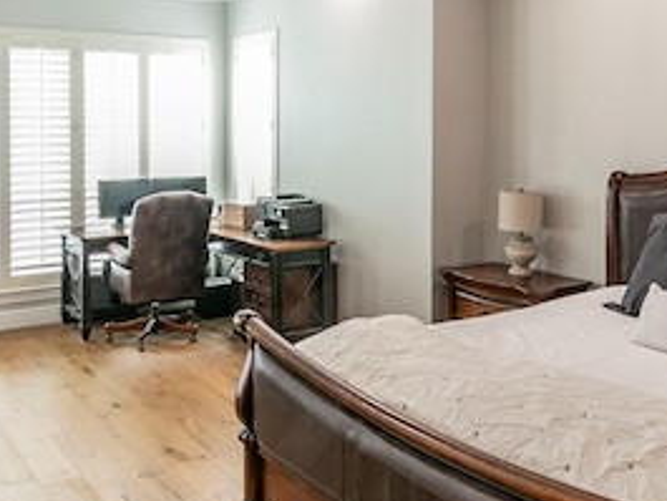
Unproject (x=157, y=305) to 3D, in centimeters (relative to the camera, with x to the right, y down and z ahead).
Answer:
(-125, 38, 557)

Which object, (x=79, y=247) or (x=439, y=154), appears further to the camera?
(x=79, y=247)

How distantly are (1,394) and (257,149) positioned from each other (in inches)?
104

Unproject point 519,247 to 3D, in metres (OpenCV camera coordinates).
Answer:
(0.97, -0.03, 4.17)

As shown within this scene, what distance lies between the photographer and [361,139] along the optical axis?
498cm

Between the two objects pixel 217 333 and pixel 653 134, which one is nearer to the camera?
pixel 653 134

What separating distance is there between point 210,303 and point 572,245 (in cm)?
297

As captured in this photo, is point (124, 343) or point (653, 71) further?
point (124, 343)

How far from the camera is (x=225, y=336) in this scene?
5.69m

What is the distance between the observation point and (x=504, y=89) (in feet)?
14.7

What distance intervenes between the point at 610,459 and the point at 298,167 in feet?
13.4

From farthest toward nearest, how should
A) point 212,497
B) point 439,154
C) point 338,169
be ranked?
point 338,169, point 439,154, point 212,497

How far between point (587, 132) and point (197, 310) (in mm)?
3309

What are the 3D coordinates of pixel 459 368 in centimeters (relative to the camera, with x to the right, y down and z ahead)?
(36, 34, 236)

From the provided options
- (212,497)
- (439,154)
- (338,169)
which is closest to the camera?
(212,497)

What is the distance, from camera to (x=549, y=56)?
422cm

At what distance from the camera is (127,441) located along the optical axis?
384 cm

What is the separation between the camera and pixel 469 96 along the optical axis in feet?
14.8

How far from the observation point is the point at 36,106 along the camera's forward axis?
18.3 feet

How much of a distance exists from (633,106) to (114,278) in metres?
3.51

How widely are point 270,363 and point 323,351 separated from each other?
0.65 feet

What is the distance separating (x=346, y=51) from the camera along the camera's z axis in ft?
16.5

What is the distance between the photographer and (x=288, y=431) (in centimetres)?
257
